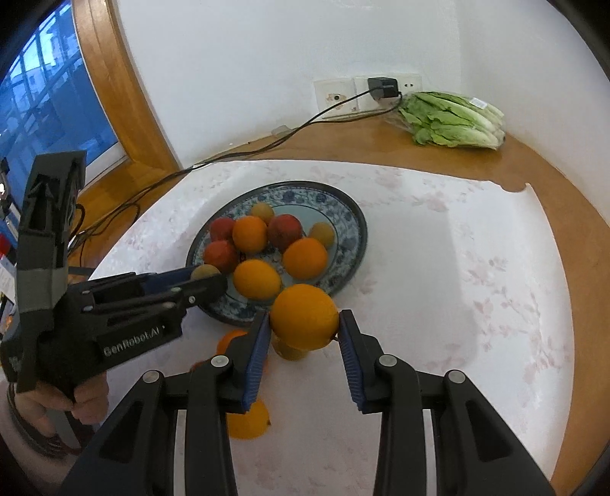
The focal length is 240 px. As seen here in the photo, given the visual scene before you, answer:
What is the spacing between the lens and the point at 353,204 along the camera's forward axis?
0.713 ft

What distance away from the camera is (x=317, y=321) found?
4.23 inches

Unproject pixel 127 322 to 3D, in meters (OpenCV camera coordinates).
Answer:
(-0.083, 0.031, 0.086)

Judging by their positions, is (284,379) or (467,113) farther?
(467,113)

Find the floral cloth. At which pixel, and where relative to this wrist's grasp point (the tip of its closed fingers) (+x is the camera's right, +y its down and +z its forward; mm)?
(477, 275), offset (147, -21, 30)

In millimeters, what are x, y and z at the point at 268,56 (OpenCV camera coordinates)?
(-68, -396, 335)

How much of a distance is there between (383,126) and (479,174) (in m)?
0.215

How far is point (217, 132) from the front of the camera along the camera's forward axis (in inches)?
16.84

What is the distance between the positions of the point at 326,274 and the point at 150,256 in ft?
0.778

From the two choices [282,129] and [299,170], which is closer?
[299,170]

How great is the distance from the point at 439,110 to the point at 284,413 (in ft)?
1.553

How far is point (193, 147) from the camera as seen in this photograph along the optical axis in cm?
43.2

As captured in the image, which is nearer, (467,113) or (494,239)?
(494,239)

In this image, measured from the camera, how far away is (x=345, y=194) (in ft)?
0.751

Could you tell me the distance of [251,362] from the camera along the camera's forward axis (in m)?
0.080

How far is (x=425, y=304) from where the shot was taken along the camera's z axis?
0.523 feet

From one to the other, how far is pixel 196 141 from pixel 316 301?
0.477 m

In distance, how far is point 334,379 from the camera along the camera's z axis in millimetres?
142
